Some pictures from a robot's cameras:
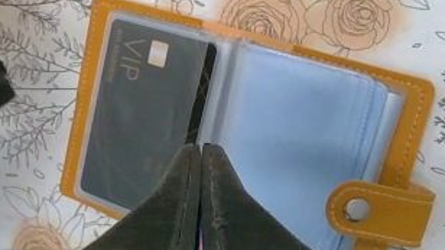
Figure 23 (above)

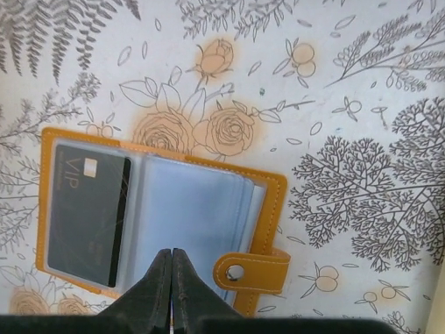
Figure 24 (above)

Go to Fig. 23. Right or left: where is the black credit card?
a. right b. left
b.
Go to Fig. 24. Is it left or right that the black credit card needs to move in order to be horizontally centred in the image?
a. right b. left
a.
